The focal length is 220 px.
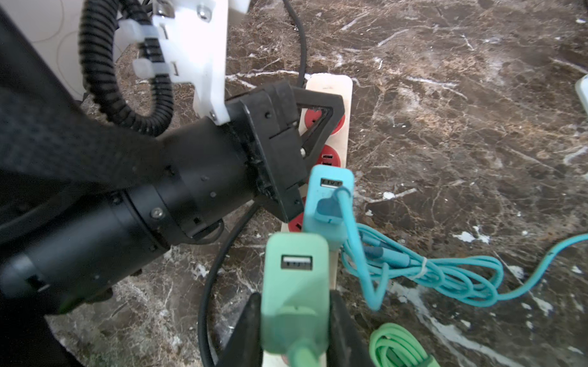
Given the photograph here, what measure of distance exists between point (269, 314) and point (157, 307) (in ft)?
0.579

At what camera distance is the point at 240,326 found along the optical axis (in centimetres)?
7.3

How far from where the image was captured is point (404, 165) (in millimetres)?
198

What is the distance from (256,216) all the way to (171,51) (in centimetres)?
13.7

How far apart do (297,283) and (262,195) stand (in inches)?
2.47

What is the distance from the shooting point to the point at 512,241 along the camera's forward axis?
0.163m

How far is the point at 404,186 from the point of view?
192mm

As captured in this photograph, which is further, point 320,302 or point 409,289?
point 409,289

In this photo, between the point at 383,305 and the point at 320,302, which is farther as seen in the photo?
the point at 383,305

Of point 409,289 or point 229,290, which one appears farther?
point 229,290

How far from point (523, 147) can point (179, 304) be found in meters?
0.329

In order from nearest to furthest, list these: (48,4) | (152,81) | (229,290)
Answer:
(152,81) → (229,290) → (48,4)

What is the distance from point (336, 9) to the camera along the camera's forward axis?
288 mm

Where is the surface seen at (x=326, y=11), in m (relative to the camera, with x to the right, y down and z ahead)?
(0.044, -0.220, 0.290)

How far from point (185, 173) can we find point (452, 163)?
21.3cm

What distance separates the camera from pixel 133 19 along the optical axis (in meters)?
0.097

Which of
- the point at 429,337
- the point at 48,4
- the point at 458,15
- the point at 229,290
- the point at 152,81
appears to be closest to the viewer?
the point at 152,81

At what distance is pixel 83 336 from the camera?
19.9cm

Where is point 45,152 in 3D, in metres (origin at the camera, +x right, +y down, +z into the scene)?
(-0.065, -0.007, 0.056)

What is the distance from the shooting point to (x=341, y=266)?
7.02 inches

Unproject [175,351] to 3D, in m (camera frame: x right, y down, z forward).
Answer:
(-0.099, 0.131, 0.181)

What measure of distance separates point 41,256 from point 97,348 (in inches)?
6.80

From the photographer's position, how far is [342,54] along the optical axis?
259mm
